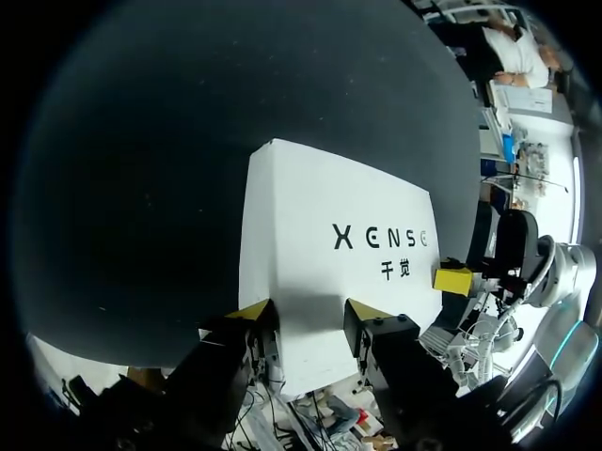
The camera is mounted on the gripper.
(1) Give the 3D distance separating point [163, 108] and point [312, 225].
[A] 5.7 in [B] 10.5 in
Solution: A
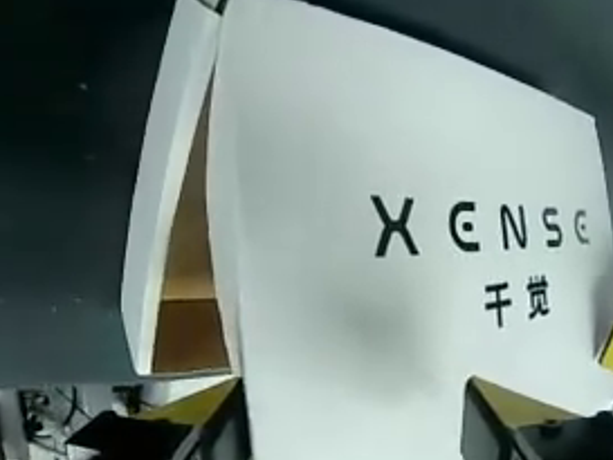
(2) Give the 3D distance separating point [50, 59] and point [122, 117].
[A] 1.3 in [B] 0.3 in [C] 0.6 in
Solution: A
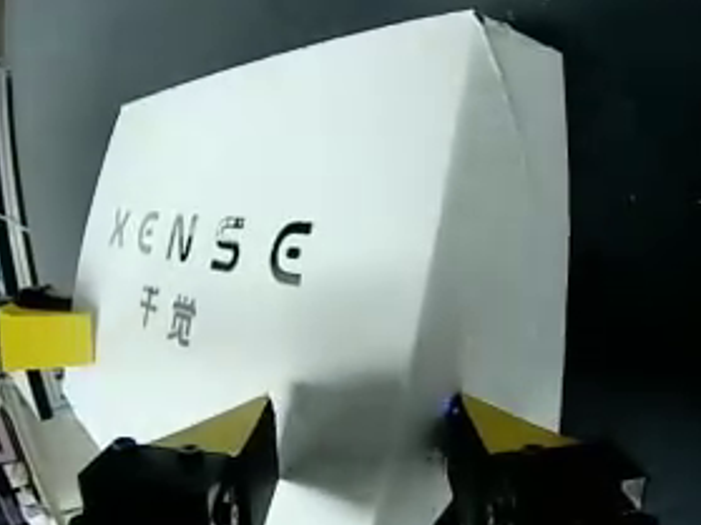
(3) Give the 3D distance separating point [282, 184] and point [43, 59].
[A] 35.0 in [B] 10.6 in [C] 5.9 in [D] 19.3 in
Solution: D
